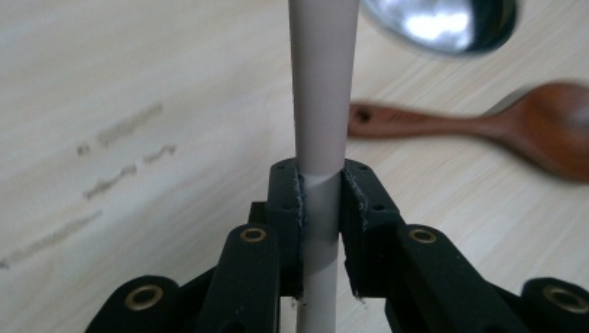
| 3D distance between the pale handle at (322, 79) and the spot at pixel (378, 111) | 12.3 cm |
| camera-to-pale handle at (322, 79) distance | 7.5 cm |
| measured depth of the spot at pixel (453, 146) | 20.8 cm |
| depth reading for the spot at pixel (378, 111) | 19.0 cm |
| the spot at pixel (394, 39) range from camera | 22.6 cm |
| d(the spot at pixel (221, 15), the spot at pixel (54, 53)) | 10.1 cm |
